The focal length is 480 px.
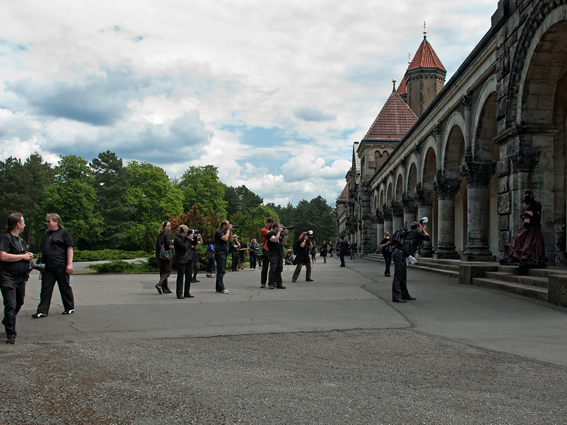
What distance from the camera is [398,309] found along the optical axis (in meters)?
8.07

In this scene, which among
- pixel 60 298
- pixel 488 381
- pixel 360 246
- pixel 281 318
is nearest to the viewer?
pixel 488 381

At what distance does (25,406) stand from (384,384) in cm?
270

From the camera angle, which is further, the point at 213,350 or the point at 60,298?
the point at 60,298

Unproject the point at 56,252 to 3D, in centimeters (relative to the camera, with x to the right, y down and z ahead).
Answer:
(-358, 63, 753)

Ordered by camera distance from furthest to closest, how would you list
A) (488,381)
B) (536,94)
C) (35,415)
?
(536,94)
(488,381)
(35,415)

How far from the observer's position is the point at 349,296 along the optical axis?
32.7 feet

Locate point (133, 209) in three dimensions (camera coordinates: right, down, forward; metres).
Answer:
(-18.11, -0.31, 57.78)

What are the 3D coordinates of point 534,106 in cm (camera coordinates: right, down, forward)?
(614, -259, 1178)

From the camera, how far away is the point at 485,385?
3814mm

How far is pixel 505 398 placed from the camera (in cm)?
351

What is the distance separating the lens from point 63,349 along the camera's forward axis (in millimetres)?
5201

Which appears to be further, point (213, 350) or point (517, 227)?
point (517, 227)

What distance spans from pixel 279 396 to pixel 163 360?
160 centimetres

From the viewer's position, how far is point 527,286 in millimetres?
9442

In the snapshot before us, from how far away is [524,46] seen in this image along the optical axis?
1168cm

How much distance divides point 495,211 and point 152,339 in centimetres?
2251

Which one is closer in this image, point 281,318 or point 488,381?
point 488,381

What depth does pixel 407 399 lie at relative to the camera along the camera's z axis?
11.5ft

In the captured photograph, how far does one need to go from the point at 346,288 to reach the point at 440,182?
9768 mm

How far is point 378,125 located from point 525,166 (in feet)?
121

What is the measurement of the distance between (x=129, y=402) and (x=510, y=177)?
36.4 feet

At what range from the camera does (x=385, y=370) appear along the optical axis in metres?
4.32
